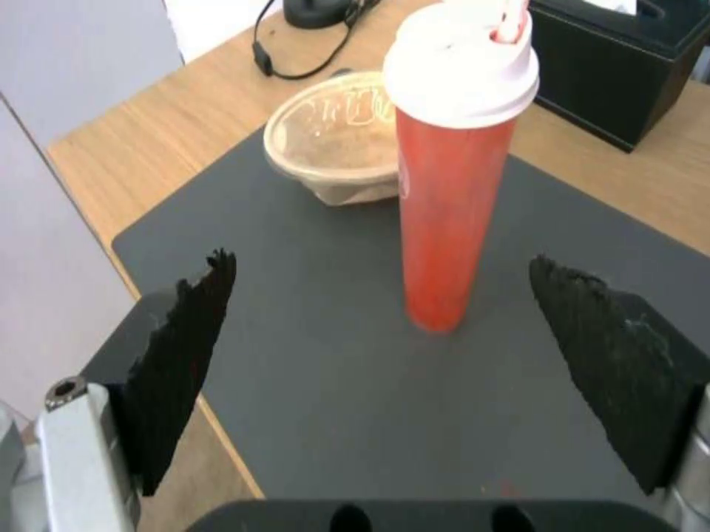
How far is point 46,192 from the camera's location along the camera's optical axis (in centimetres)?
88.9

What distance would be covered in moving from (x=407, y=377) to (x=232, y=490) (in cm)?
82.3

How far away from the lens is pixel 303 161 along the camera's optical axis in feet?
1.293

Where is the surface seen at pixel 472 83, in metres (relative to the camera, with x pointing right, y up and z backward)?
(0.060, 0.071, -0.184)

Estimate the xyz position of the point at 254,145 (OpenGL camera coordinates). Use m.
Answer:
(-0.139, 0.123, -0.489)

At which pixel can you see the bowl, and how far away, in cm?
(340,140), 43.0 cm

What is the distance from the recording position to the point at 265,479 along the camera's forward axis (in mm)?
274

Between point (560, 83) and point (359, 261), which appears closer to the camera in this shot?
point (359, 261)

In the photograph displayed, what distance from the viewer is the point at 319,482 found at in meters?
0.271

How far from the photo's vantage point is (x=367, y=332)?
332 mm

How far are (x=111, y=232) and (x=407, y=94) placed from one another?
0.394m

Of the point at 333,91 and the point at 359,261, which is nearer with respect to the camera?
the point at 359,261

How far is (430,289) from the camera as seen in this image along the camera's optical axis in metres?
0.288

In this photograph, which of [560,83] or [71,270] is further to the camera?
[71,270]

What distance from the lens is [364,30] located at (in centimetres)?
66.1

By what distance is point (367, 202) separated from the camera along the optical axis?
0.418 m

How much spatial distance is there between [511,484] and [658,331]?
21.2 cm

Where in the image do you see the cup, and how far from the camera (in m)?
(452, 214), 0.232 m

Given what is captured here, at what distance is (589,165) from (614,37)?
0.108 metres
